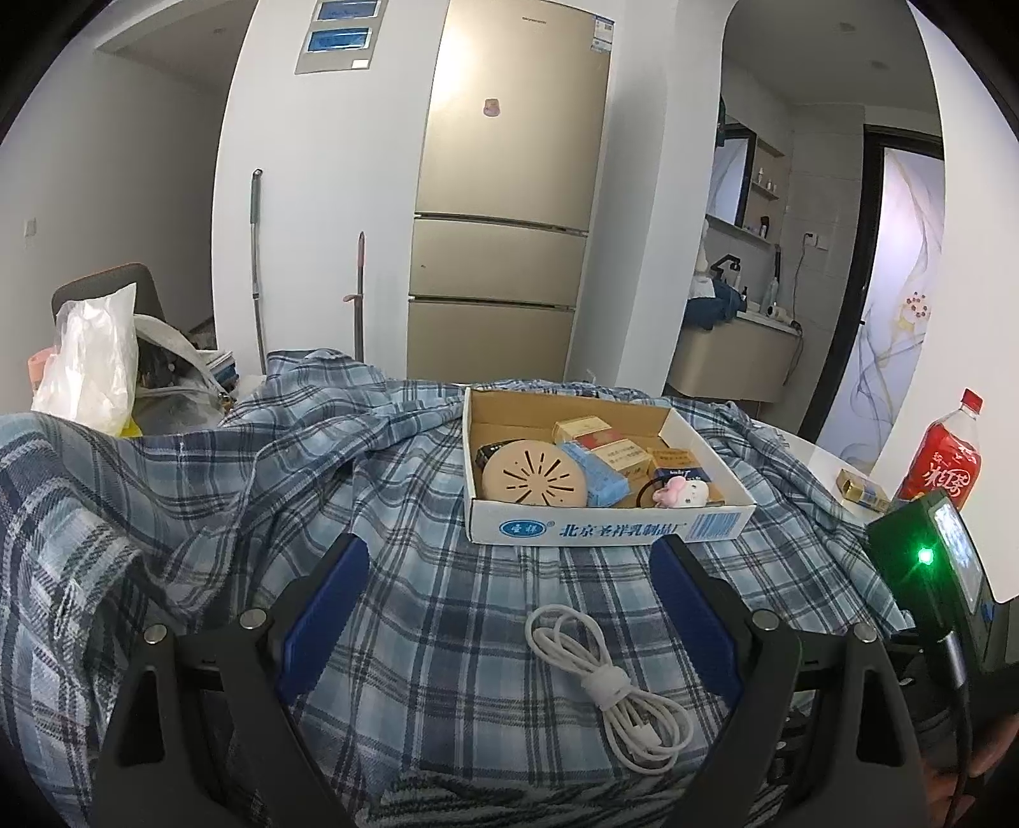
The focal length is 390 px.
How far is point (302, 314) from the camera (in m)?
1.450
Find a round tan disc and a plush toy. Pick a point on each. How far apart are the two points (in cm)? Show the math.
Round tan disc: at (532, 472), depth ≈ 29.8 cm
Plush toy: at (681, 493), depth ≈ 29.4 cm
Gap across the image ≈ 12.3 cm
Depth gap = 29.8 − 29.4 = 0.4 cm
Distance = √(gap across the image² + depth gap²) = √(12.3² + 0.4²) = 12.3 cm
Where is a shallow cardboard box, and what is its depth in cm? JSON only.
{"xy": [493, 415], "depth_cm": 41.4}
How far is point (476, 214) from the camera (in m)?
0.991
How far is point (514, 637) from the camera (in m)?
0.204
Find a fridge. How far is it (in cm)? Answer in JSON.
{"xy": [497, 292], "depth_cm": 112.1}
